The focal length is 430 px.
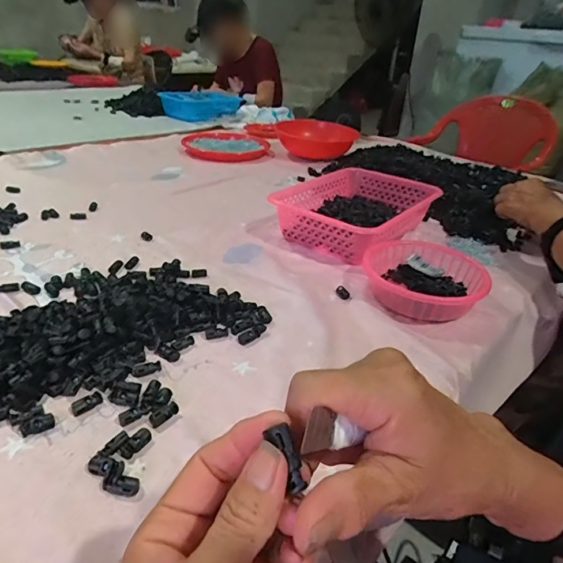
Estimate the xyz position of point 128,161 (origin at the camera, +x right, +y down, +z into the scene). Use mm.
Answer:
(-369, -290, 1043)

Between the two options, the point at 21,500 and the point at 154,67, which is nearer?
the point at 21,500

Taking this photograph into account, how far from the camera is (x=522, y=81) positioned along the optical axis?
203.6 cm

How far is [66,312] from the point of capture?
485mm

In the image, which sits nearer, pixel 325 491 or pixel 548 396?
pixel 325 491

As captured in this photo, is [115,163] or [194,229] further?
[115,163]

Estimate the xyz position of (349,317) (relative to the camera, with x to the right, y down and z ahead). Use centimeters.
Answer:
(8.9, 4.7, 56.2)

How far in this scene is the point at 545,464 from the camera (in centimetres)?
24.9

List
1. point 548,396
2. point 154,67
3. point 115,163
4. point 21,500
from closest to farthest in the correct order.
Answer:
point 21,500 < point 548,396 < point 115,163 < point 154,67

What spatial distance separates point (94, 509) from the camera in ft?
1.084

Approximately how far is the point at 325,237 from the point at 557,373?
375mm

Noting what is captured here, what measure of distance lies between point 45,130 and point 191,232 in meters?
1.075

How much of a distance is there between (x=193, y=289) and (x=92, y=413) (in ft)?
0.633

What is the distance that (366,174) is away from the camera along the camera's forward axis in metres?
0.881

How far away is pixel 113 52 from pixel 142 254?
73.80 inches

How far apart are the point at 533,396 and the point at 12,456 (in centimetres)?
62.4

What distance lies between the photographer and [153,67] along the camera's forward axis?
2270 mm

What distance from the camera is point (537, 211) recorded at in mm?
713

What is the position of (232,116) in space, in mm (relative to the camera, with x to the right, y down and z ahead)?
(-172, -577, 1511)

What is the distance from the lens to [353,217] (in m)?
0.770

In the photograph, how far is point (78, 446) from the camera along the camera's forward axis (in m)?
0.378

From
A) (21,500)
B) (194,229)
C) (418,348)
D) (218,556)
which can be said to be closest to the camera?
(218,556)

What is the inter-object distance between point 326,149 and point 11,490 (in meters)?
1.046
